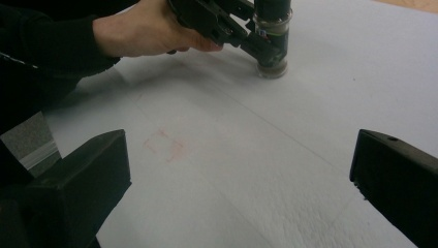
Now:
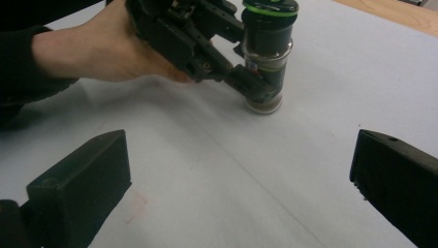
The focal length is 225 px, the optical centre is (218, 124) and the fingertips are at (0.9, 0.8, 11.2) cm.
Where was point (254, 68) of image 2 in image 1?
[263, 34]
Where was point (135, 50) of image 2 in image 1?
[170, 26]
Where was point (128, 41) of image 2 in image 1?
[164, 20]
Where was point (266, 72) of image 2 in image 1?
[272, 37]
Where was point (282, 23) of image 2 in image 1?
out of view
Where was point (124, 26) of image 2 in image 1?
[160, 8]
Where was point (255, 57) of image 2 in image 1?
[264, 24]
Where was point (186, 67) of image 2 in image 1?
[211, 33]
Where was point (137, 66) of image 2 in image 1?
[171, 39]
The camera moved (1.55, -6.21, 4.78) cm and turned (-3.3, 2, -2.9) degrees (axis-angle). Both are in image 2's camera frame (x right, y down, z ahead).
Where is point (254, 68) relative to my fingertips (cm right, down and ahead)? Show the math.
In image 1: (263, 34)
Lens distortion: small
Corrected for the turn = (263, 34) rotated by (3.3, -2, 2.9) degrees = (261, 22)
Disparity in y = 22 - 68 = -46 px
Pixels from centre = 22 - 124 = -102 px
Depth = (focal length * move down - pixels from centre * move ahead) / disparity = (225 * (-6.21) - (-102) * 4.78) / (-46) = (-1397.25 - (-487.56)) / (-46) = -909.69 / (-46) = 19.8 cm
Right of the camera = (x - centre x) * depth / focal length = (254 - 218) * 19.8 / 225 = 3.2 cm
Down from the camera = (y - centre y) * depth / focal length = (68 - 124) * 19.8 / 225 = -4.9 cm
From the fingertips = (right, down, depth) - fingertips = (3.2, -4.9, 19.8) - (0.9, 0.8, 11.2) = (2.3, -5.7, 8.6) cm
Is that point where the fingertips would close? no
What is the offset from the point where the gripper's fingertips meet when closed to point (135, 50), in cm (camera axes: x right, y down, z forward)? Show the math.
In image 1: (170, 26)
Lens distortion: small
Corrected for the turn = (170, 26) rotated by (3.3, -2, 2.9) degrees = (166, 7)
Disparity in y = 7 - 50 = -43 px
Pixels from centre = 7 - 124 = -117 px
Depth = (focal length * move down - pixels from centre * move ahead) / disparity = (225 * (-6.21) - (-117) * 4.78) / (-43) = (-1397.25 - (-559.26)) / (-43) = -837.99 / (-43) = 19.5 cm
Right of the camera = (x - centre x) * depth / focal length = (135 - 218) * 19.5 / 225 = -7.2 cm
Down from the camera = (y - centre y) * depth / focal length = (50 - 124) * 19.5 / 225 = -6.4 cm
From the fingertips = (right, down, depth) - fingertips = (-7.2, -6.4, 19.5) - (0.9, 0.8, 11.2) = (-8.1, -7.2, 8.3) cm
Is that point where the fingertips would close? no
